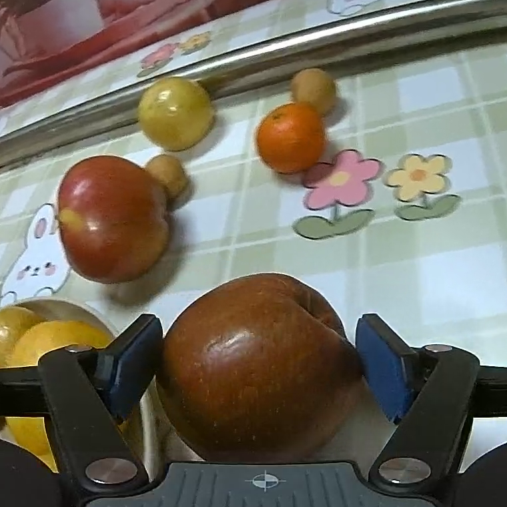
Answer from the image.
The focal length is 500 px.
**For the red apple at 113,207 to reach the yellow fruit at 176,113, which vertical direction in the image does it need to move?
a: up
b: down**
a: up

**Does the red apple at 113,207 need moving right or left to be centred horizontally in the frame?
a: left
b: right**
b: right

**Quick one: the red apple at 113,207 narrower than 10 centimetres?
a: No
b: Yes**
b: Yes

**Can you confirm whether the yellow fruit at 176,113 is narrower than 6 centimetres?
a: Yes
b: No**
a: Yes

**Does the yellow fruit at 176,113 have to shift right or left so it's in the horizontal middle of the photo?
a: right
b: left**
a: right

